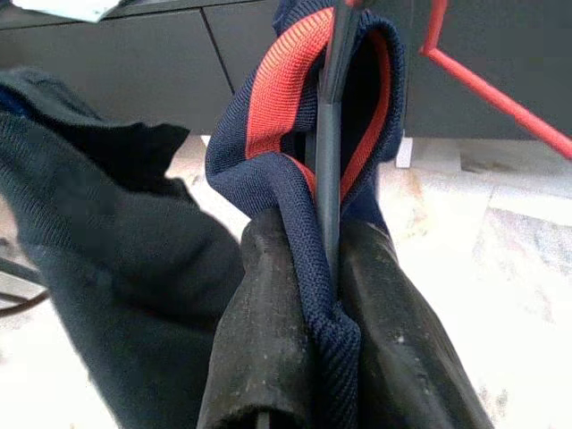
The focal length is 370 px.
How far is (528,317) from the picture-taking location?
0.738 meters

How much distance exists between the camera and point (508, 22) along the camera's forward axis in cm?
53.0

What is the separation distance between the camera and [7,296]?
2.835 feet

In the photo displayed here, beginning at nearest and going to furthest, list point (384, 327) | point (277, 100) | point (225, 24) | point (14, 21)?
point (384, 327)
point (277, 100)
point (225, 24)
point (14, 21)

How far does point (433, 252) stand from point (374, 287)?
0.868 metres

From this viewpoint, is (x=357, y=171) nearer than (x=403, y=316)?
No

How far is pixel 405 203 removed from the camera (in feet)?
3.133

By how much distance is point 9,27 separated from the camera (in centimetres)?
81.8

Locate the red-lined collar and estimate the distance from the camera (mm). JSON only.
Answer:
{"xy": [296, 116], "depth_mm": 91}

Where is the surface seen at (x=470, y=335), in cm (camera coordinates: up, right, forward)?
(-25.3, 37.5, 74.1)

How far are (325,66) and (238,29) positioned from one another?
67.7cm

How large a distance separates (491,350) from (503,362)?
0.028 meters

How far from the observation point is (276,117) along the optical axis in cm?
9.3

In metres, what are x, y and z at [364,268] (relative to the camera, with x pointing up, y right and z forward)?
(-0.010, 0.014, 0.068)

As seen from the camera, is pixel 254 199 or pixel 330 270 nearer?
pixel 330 270

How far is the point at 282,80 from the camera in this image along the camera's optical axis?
0.087 m

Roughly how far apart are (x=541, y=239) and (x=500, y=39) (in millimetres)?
496

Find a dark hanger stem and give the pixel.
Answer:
(329, 160)

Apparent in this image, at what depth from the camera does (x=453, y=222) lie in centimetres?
89.6
